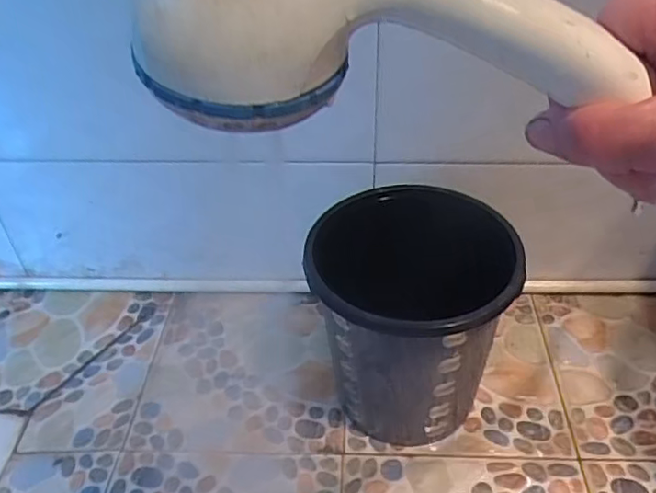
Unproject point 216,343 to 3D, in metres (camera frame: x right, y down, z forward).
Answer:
(-0.178, 0.155, 0.936)

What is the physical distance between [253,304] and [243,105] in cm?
83.3

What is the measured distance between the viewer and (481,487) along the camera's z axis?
2.374ft

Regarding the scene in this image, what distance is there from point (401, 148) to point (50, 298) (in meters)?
0.667

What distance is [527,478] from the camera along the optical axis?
2.399 feet

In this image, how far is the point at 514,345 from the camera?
0.896 m

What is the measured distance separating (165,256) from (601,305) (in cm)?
72.3

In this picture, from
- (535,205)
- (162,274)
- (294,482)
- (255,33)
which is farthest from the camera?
(162,274)

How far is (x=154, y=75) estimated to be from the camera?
0.639 ft

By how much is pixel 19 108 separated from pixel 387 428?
2.227 ft

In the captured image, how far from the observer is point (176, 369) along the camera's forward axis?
904mm

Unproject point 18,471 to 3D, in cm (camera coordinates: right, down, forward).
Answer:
(-42.1, 30.6, 79.7)

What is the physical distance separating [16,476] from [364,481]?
468mm

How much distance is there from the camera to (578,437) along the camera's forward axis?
0.770 m

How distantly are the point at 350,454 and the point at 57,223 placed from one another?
60.2 cm

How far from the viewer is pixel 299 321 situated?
3.124 feet

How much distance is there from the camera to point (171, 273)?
1.021m

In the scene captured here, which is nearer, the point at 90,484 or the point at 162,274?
the point at 90,484

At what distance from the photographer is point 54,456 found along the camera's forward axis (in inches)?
31.75

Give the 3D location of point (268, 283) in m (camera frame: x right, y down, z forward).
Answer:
(-0.103, 0.065, 1.015)

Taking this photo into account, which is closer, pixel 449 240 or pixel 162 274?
pixel 449 240

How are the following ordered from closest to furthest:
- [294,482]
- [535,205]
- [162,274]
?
[294,482] < [535,205] < [162,274]

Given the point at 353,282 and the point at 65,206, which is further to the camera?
the point at 65,206
